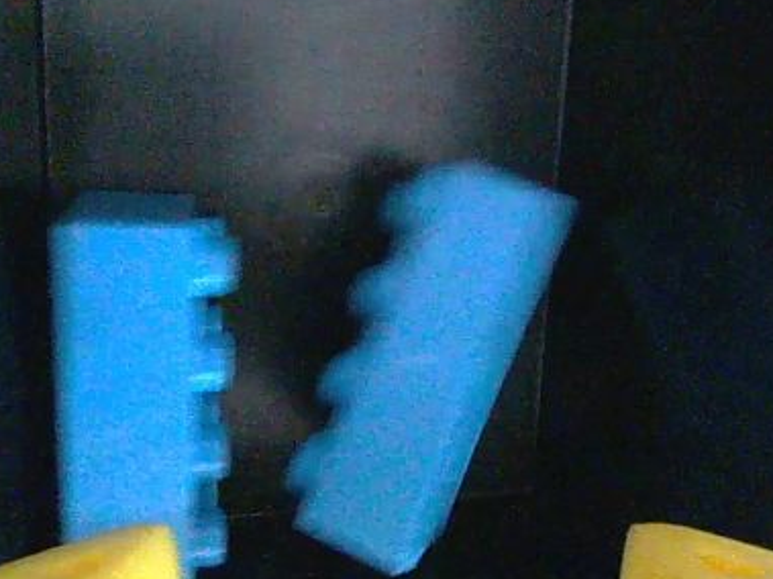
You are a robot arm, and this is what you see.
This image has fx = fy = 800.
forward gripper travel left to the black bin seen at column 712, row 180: 0.045 meters
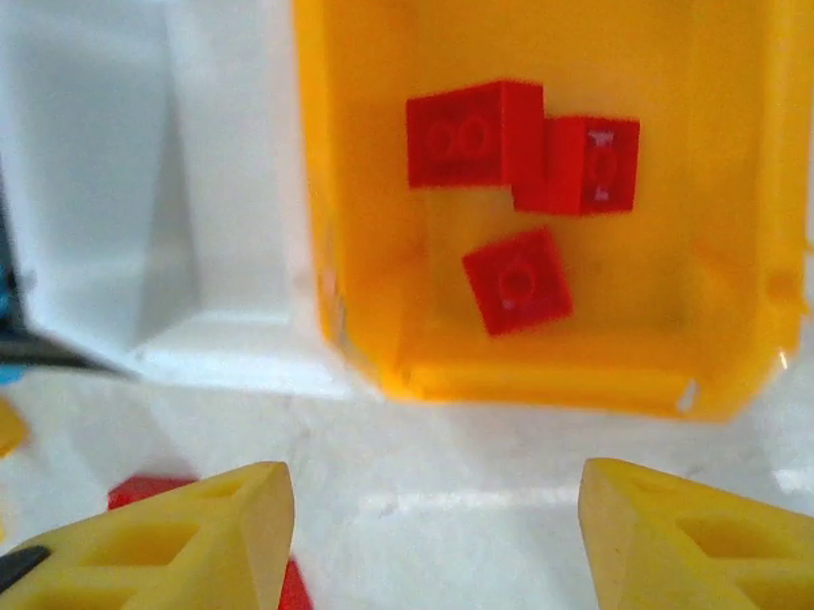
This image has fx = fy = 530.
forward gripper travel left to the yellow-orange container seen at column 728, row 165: 0.079 meters
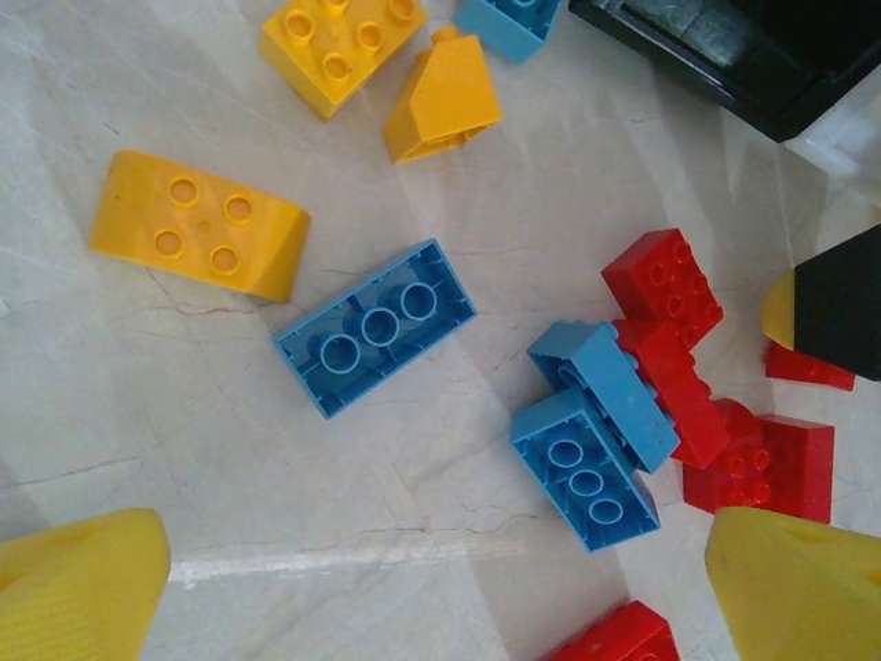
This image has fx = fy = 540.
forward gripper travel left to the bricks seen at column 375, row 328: 0.102 meters
